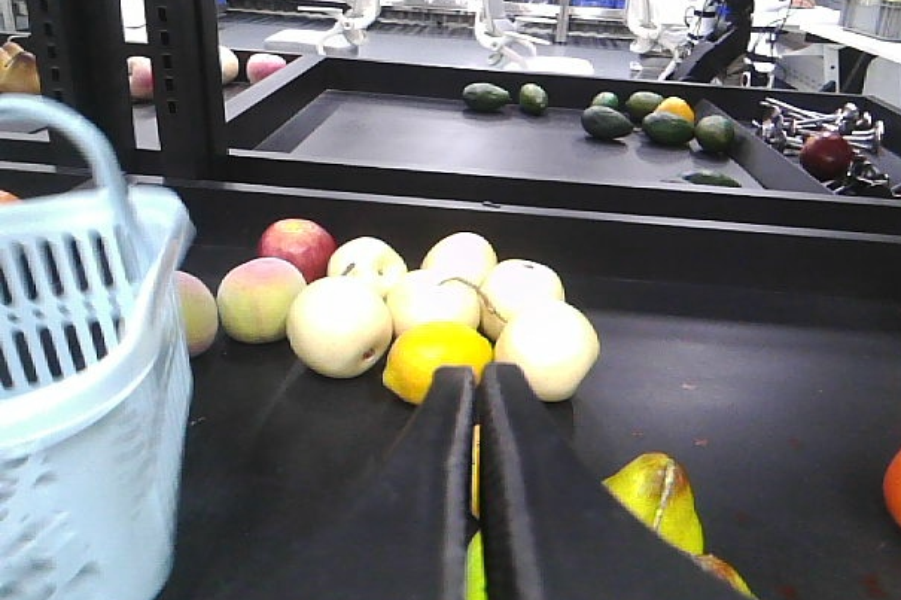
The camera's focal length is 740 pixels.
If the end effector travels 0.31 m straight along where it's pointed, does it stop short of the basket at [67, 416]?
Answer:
No
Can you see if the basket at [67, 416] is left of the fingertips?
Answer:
Yes
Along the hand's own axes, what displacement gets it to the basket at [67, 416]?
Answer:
Left: 0.163 m, down: 0.106 m, forward: 0.156 m
